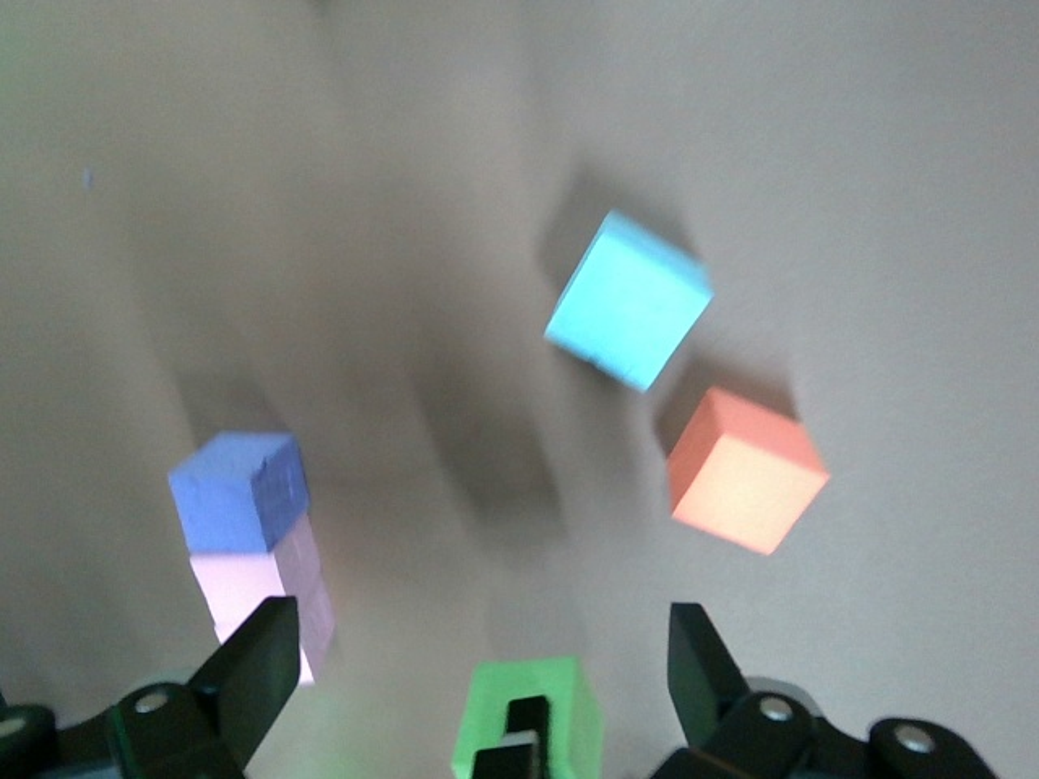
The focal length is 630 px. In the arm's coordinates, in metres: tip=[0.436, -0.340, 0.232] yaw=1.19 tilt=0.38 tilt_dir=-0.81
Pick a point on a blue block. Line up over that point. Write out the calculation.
Blue block: pixel (637, 292)
Spot straight below the gripper: (570, 333)
Error right in the image ≈ 0.038 m
Error up in the image ≈ 0.042 m
Image right, in the arm's axes = (cos(yaw), sin(yaw)) = (cos(1.19), sin(1.19)) = (0.372, 0.928)
Image up, in the arm's axes = (-sin(yaw), cos(yaw)) = (-0.928, 0.372)
Move = error right × image right + error up × image up = 0.038 × (0.372, 0.928) + 0.042 × (-0.928, 0.372) = (-0.025, 0.051) m
New position = tip + move = (0.436, -0.340) + (-0.025, 0.051) = (0.411, -0.289) m
Length of the move = √((-0.025)² + 0.051²) = 0.057 m
Lined up already (within 0.02 m)? 0.057 ≥ 0.02, so no
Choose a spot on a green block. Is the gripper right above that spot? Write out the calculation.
Green block: pixel (557, 677)
Spot straight below the gripper: (570, 333)
Error right in the image ≈ 0.010 m, after correcting for the viewing angle (in raw pixels, the point is left of the landing spot)
Error up in the image ≈ -0.108 m
Image right, in the arm's axes = (cos(yaw), sin(yaw)) = (cos(1.19), sin(1.19)) = (0.372, 0.928)
Image up, in the arm's axes = (-sin(yaw), cos(yaw)) = (-0.928, 0.372)
Move = error right × image right + error up × image up = 0.010 × (0.372, 0.928) + (-0.108) × (-0.928, 0.372) = (0.104, -0.031) m
New position = tip + move = (0.436, -0.340) + (0.104, -0.031) = (0.540, -0.371) m
Length of the move = √(0.104² + (-0.031)²) = 0.109 m
Lined up (within 0.02 m)? 0.109 ≥ 0.02, so no
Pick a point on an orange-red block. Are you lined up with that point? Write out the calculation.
Orange-red block: pixel (749, 471)
Spot straight below the gripper: (570, 333)
Error right in the image ≈ 0.101 m
Error up in the image ≈ -0.054 m
Image right, in the arm's axes = (cos(yaw), sin(yaw)) = (cos(1.19), sin(1.19)) = (0.372, 0.928)
Image up, in the arm's axes = (-sin(yaw), cos(yaw)) = (-0.928, 0.372)
Move = error right × image right + error up × image up = 0.101 × (0.372, 0.928) + (-0.054) × (-0.928, 0.372) = (0.088, 0.074) m
New position = tip + move = (0.436, -0.340) + (0.088, 0.074) = (0.524, -0.266) m
Length of the move = √(0.088² + 0.074²) = 0.115 m
Lined up (within 0.02 m)? 0.115 ≥ 0.02, so no
